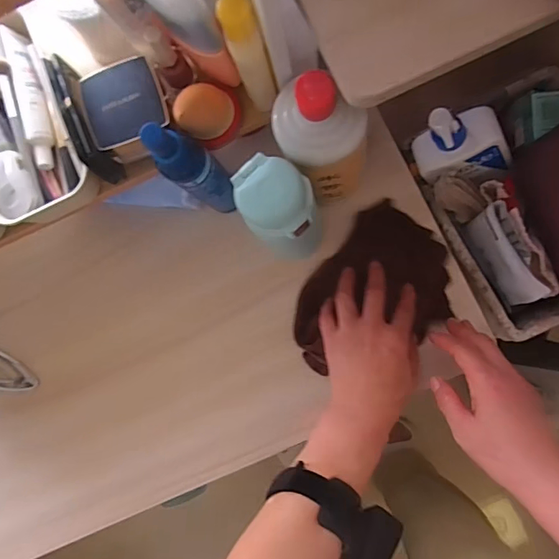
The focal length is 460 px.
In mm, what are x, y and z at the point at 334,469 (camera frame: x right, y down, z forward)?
(41, 140, 343)

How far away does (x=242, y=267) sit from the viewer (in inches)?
21.08

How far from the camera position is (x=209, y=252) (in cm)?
54.2

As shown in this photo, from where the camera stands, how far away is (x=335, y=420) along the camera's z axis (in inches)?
15.10

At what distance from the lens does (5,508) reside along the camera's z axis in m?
0.54

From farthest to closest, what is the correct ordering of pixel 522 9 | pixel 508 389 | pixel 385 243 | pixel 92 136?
pixel 385 243 > pixel 92 136 > pixel 508 389 > pixel 522 9

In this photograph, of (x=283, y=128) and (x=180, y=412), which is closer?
(x=283, y=128)

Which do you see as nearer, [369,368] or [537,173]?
[369,368]

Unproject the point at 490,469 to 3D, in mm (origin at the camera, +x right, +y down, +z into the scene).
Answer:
(159, 144, 350)

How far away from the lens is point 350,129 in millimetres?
370

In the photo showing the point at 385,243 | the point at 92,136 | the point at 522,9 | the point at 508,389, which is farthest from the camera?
the point at 385,243

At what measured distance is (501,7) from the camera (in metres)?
0.30

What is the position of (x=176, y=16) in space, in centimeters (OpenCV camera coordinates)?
(-7.6, -19.4, 34.2)

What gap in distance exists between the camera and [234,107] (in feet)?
1.41

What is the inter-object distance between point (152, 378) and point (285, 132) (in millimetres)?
336

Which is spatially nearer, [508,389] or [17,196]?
[508,389]

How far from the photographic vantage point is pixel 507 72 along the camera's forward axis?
2.152ft

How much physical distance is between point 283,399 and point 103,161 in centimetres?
30.0

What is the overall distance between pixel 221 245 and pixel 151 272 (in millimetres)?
92

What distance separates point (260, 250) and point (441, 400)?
247mm

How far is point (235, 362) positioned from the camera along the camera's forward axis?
0.54 meters

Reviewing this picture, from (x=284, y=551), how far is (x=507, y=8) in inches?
14.73

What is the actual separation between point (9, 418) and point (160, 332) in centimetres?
20.4
